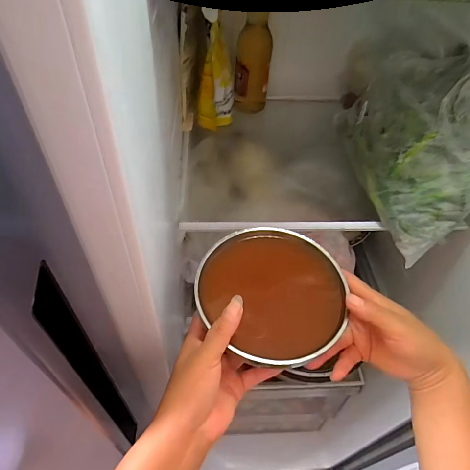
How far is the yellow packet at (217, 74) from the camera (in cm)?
57.3
